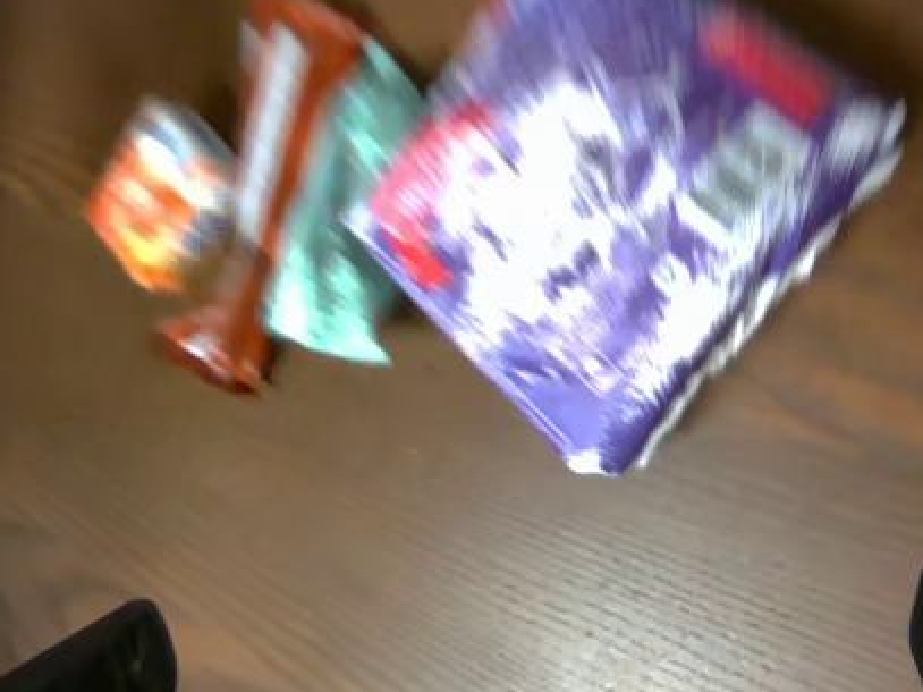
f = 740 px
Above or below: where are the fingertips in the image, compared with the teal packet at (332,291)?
The fingertips appear below the teal packet at (332,291) in the image.
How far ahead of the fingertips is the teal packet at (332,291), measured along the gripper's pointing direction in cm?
About 18.9 cm along the axis.
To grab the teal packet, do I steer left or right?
I'd say left.
